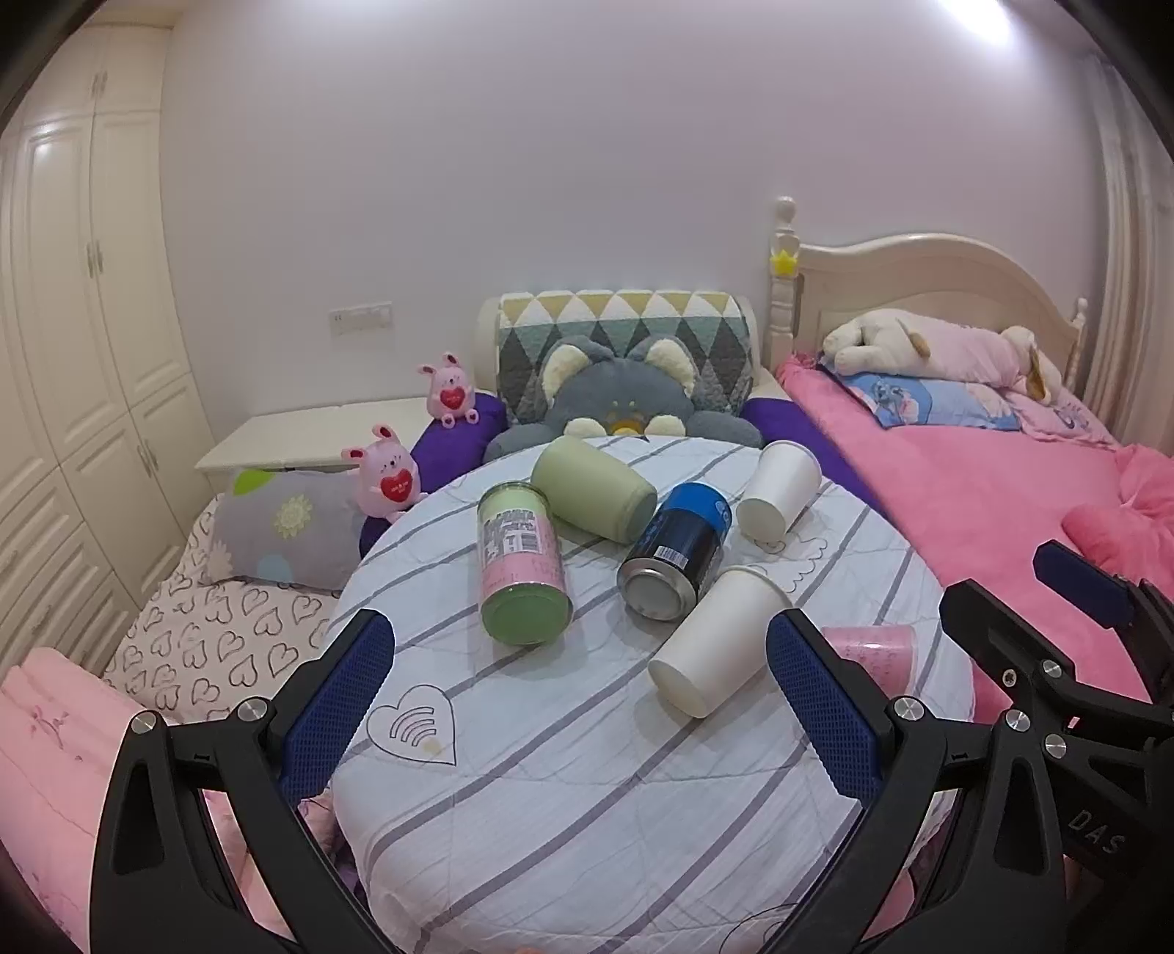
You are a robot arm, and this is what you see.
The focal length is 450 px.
| estimated 3D distance, the blue-black can near (679, 547) to the grey plush cat near (624, 401) (m) | 0.692 |
| width across the blue-black can near (679, 547) (m) | 0.056 |
| farther of the pink-green can near (523, 562) and the green cup near (591, 489) | green cup |
| the pink-green can near (523, 562) / the striped cloth near (588, 793) distance (m) | 0.155 |
| the pink cup near (877, 657) distance from the plush dog near (940, 346) (m) | 1.236 |
